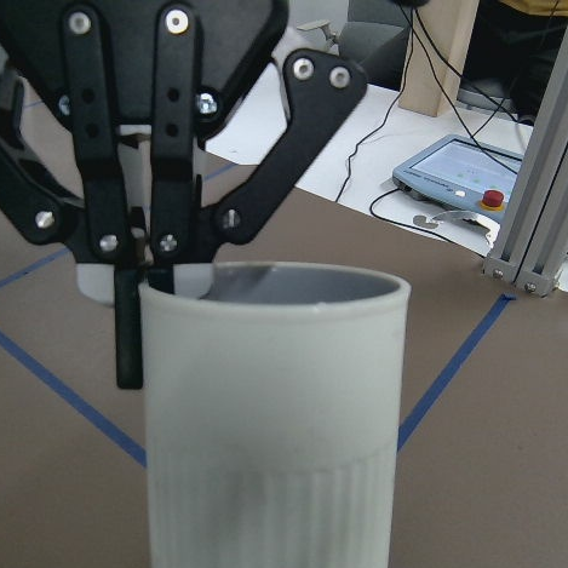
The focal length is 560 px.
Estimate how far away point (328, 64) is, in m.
0.16
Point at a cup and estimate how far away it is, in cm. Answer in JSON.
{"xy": [273, 357], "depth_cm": 14.6}
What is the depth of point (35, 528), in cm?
36.2
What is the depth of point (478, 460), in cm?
40.8
